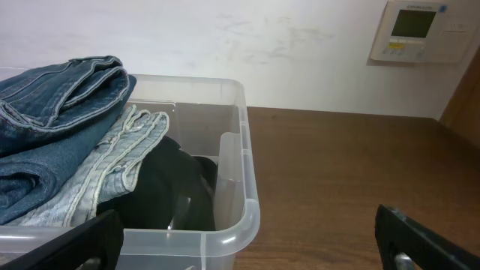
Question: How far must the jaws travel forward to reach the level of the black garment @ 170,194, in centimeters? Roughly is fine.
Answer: 10

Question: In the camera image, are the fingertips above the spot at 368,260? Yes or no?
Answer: yes

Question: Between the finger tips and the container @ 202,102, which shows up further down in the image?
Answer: the finger tips

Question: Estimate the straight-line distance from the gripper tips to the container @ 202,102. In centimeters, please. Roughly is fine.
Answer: 29

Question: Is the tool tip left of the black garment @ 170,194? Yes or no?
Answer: no

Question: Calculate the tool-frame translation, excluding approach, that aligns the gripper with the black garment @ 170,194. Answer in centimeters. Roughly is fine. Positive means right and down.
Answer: [-6, 7]

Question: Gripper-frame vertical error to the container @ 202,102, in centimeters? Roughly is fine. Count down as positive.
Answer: 4

